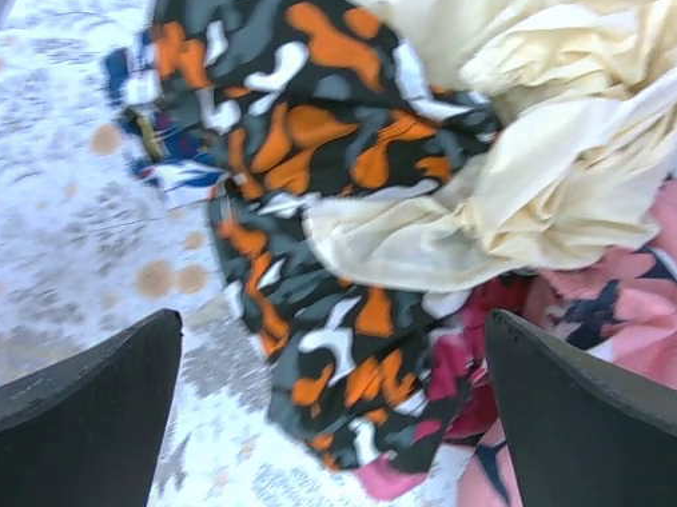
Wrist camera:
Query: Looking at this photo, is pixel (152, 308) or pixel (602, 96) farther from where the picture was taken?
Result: pixel (152, 308)
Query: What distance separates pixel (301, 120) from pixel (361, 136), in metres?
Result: It comes to 0.038 meters.
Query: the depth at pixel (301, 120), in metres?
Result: It's roughly 0.288 meters from the lens.
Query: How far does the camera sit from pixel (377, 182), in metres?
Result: The camera is 0.323 meters from pixel (377, 182).
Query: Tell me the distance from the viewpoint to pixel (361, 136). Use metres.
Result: Looks like 0.305 meters.
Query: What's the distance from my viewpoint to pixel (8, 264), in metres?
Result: Depth: 0.565 meters.
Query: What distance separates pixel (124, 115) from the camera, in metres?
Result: That's 0.551 meters.
